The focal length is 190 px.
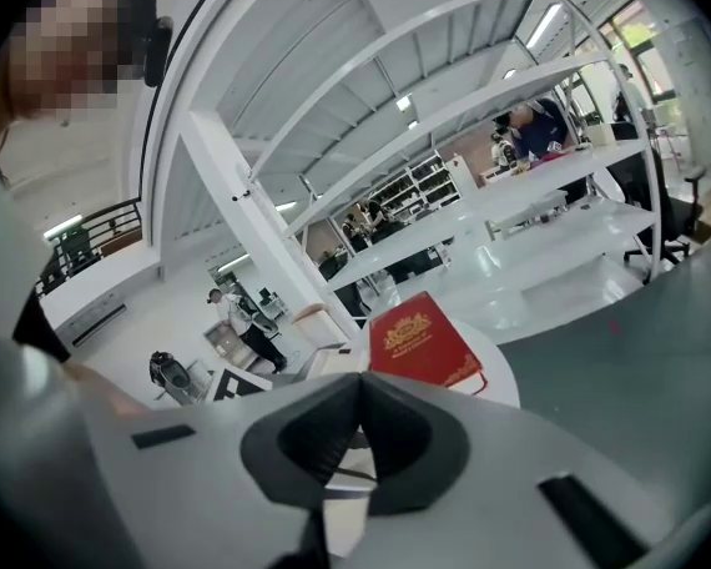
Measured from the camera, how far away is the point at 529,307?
0.943 m

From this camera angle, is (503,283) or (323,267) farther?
(323,267)

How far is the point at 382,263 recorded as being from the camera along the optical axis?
3.139ft

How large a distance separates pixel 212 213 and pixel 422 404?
3837 mm

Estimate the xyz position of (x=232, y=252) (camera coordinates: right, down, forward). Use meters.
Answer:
(-3.138, -0.792, 4.285)

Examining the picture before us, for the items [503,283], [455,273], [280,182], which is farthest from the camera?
[280,182]

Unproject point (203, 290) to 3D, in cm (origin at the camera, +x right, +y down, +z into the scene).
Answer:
(-328.1, 14.3, 345.7)

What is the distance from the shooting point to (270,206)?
3.578 ft

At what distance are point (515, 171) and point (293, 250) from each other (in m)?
1.465

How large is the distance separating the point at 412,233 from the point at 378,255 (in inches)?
9.43

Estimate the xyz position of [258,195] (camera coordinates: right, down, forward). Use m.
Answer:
(-0.609, -0.555, 1.037)

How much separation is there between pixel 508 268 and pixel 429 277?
587 mm

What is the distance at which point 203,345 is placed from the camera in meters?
3.138

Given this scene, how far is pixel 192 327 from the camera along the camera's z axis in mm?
3066

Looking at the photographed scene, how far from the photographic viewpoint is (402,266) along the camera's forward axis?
1740 mm

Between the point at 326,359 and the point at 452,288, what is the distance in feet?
3.000

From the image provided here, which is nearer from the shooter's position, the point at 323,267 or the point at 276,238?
the point at 276,238

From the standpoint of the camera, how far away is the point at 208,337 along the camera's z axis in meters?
3.269

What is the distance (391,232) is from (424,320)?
123.9 centimetres

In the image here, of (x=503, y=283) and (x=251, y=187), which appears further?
(x=251, y=187)

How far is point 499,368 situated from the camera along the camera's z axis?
0.226m

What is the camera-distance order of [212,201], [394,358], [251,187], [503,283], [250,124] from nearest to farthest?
[394,358], [503,283], [251,187], [250,124], [212,201]

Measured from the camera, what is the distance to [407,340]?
1.155 ft
